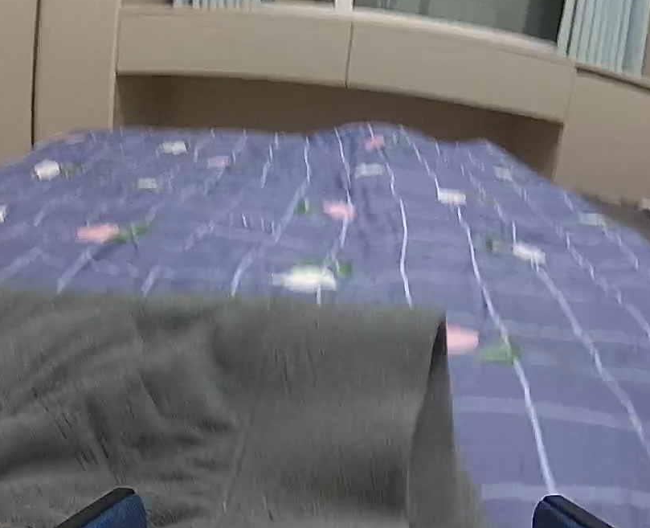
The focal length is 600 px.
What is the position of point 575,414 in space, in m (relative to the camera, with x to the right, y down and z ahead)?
(0.138, 0.080, 0.303)

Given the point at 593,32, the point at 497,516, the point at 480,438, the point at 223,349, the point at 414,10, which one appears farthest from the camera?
the point at 414,10

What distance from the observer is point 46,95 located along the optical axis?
1706 millimetres

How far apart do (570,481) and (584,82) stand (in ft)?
5.597

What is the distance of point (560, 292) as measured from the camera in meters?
0.508

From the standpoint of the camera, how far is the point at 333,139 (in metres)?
1.222

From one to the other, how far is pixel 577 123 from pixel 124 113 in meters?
1.397

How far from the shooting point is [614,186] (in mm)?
1758

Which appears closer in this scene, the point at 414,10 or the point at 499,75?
the point at 499,75

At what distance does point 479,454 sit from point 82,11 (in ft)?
5.945

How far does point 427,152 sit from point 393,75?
66.4cm

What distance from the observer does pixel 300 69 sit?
66.65 inches

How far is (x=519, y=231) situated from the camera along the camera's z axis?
68.8cm

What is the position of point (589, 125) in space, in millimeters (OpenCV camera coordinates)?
(805, -450, 1702)

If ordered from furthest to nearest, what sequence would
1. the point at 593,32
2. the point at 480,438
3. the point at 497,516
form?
the point at 593,32
the point at 480,438
the point at 497,516

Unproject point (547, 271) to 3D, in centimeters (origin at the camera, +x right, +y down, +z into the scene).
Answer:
(21.6, 0.3, 55.7)

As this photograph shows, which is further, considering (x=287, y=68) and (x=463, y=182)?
(x=287, y=68)

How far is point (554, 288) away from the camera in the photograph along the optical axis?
51.2cm

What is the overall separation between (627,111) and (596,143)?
15.2 cm

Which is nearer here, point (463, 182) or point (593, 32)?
point (463, 182)

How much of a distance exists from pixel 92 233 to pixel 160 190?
20.0 centimetres

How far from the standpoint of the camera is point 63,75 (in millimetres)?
1687

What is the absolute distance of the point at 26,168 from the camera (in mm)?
834
